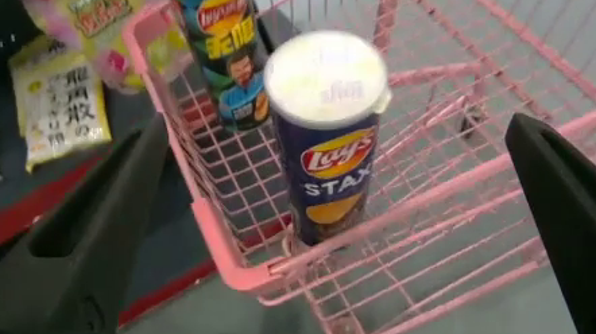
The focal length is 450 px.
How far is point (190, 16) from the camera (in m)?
0.359
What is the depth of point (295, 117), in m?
0.238
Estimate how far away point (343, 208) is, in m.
0.331
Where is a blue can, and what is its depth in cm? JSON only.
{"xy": [326, 78], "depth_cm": 24.7}
